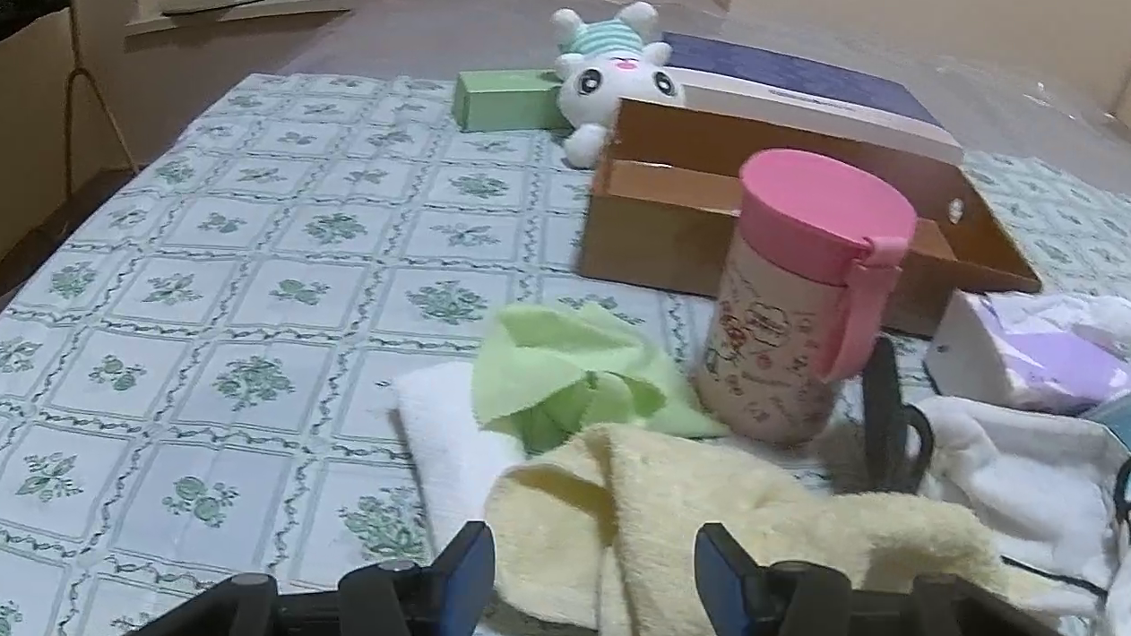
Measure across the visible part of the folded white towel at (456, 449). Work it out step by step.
True size ≈ 4.4 cm
Endpoints: (413, 463), (503, 435)
Apparent size = √((503 - 413)² + (463 - 435)²) = 94 px
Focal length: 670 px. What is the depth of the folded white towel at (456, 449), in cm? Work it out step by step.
Distance = focal length · true size / apparent size = 670 · 4.4 / 94 = 31.4 cm
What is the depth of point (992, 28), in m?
1.30
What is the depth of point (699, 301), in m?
0.45
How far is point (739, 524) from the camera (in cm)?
25.1
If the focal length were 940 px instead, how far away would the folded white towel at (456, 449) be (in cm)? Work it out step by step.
Distance = focal length · true size / apparent size = 940 · 4.4 / 94 = 44.0 cm
